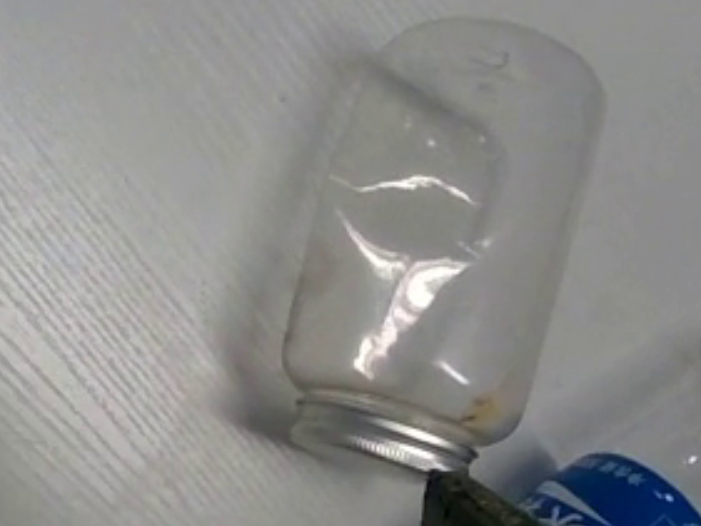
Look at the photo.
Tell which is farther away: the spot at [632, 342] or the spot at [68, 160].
spot at [632, 342]
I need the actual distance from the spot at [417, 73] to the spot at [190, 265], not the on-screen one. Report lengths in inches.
3.5
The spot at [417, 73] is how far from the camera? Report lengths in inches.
12.3
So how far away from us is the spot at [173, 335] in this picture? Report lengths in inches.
11.6
